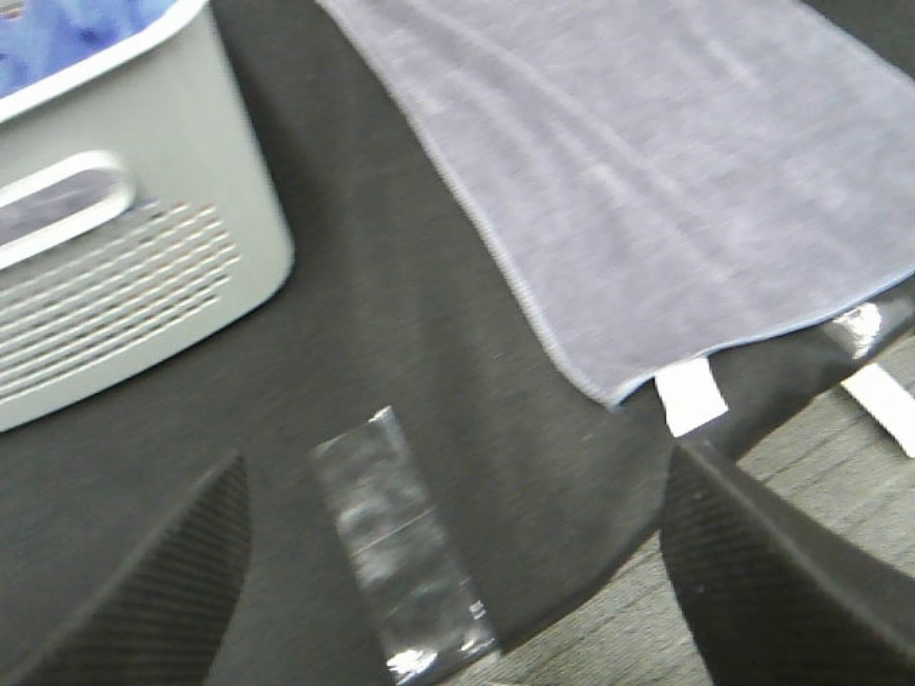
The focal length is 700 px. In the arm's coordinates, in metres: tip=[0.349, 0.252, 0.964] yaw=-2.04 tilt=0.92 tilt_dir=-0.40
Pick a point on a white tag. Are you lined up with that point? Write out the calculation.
White tag: pixel (688, 389)
Where the gripper would land if lowered vertically: (485, 654)
Error right in the picture ≈ 0.110 m
Error up in the picture ≈ 0.125 m
Picture right, in the arm's axes = (cos(yaw), sin(yaw)) = (cos(-2.04), sin(-2.04)) = (-0.452, -0.892)
Picture up, in the arm's axes = (-sin(yaw), cos(yaw)) = (0.892, -0.452)
Move = error right × picture right + error up × picture up = 0.110 × (-0.452, -0.892) + 0.125 × (0.892, -0.452) = (0.062, -0.155) m
Goal = tip + move = (0.349, 0.252) + (0.062, -0.155) = (0.411, 0.097) m
Length of the move = √(0.062² + (-0.155)²) = 0.167 m
Lined up (within 0.02 m)? 0.167 ≥ 0.02, so no
